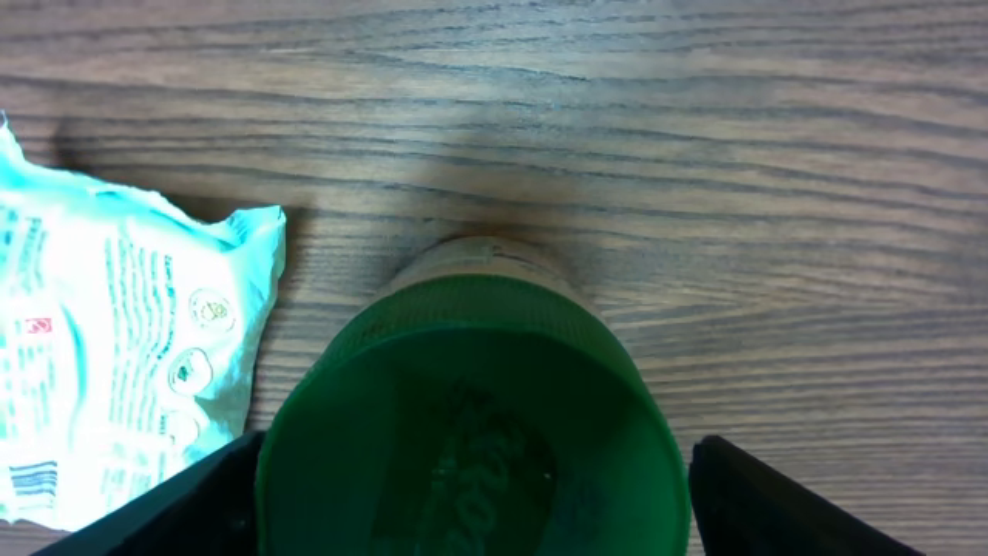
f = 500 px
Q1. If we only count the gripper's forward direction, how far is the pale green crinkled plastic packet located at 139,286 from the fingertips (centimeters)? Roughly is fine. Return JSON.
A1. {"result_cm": 4}

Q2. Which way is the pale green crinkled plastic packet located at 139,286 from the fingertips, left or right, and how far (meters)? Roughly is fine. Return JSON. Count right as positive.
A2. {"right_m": -0.09}

